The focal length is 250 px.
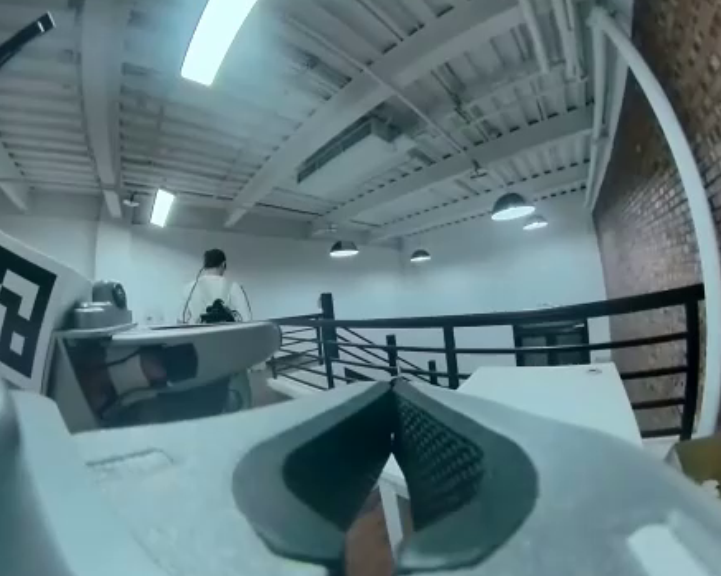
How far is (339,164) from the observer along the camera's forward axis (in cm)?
256.9

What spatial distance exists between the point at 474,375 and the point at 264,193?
10.623 ft

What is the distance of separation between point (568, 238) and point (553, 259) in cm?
63.4

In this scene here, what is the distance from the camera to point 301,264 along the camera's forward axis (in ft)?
17.336

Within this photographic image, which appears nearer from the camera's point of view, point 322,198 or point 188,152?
point 188,152

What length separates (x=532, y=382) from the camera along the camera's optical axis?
0.814m

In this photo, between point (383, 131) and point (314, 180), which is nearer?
point (383, 131)

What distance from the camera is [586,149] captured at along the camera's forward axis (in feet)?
8.556

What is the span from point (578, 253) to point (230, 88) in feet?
22.727

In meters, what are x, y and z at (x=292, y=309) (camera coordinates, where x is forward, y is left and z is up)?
(5.072, 1.368, -0.444)

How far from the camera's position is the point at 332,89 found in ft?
5.905

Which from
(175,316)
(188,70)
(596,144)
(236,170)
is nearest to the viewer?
(188,70)

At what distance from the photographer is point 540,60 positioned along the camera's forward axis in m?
0.982

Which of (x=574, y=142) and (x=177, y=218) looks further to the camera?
(x=177, y=218)

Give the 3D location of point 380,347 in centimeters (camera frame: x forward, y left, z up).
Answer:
(205.1, -15.7, -49.2)

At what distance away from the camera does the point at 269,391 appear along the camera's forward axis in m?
3.291

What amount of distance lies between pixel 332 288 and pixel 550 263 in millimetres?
5269

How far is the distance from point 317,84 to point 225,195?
105.10 inches

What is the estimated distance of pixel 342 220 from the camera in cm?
466.3

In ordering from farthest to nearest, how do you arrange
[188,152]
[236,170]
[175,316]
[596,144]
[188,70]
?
1. [175,316]
2. [236,170]
3. [188,152]
4. [596,144]
5. [188,70]

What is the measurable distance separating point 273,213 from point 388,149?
10.499 ft

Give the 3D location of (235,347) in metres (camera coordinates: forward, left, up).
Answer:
(0.153, 0.079, -0.038)

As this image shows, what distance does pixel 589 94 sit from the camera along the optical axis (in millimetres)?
1519
